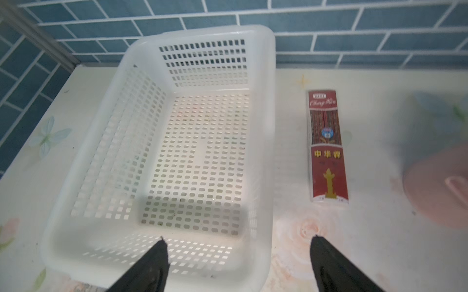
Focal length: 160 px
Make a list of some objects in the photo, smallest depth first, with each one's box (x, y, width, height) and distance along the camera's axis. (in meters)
1. red pencil box: [307, 90, 42, 114], 0.248 m
2. white plastic basket: [41, 26, 234, 266], 0.327 m

